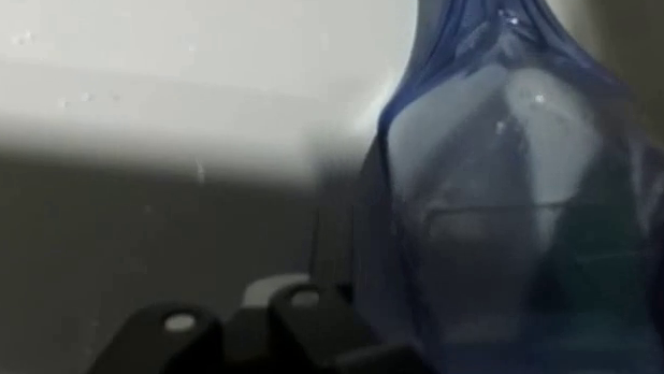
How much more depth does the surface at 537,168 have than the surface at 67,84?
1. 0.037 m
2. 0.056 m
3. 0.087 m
1
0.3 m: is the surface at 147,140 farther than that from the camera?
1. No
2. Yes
1
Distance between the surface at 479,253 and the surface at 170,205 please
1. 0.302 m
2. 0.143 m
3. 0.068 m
3
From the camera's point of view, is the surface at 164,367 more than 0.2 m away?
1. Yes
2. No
2
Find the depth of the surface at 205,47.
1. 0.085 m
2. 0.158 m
2
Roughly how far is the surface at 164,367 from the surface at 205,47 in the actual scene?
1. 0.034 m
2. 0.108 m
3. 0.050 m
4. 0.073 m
4
